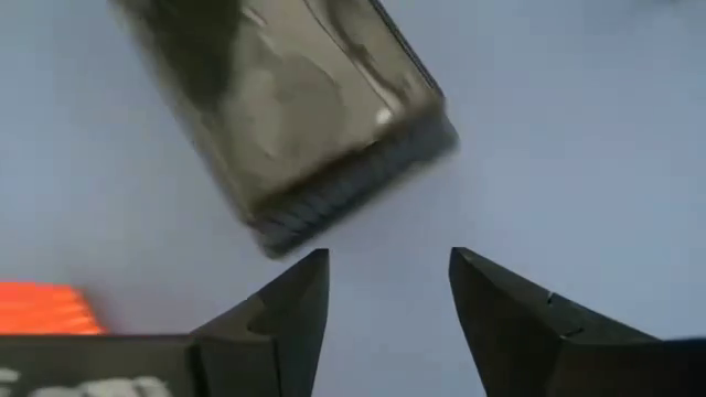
- Need depth of the red basket seen at column 39, row 309 from the camera. (Unit: m) Digits only.
= 0.157
- From this vantage point, how far off is the spot at pixel column 22, row 238 (m)? Digits only.
= 0.194
- How far off is the red basket seen at column 39, row 309 from the spot at pixel column 483, row 106 (m)? Digits only.
= 0.228
- Is the spot at pixel column 12, row 83 or the spot at pixel column 25, row 312 the nearer one?
= spot at pixel column 25, row 312
- The spot at pixel column 146, row 271 — depth (m)? Digits only.
= 0.188
- How far does the spot at pixel column 460, row 350 lie from the point of view of this shot (m)? Digits only.
= 0.172
- What is the depth value of the spot at pixel column 483, row 106 (m)? Digits only.
= 0.179
- Between the spot at pixel column 146, row 271 and the spot at pixel column 12, row 83, what's the distance (m)? Digits only.
= 0.135
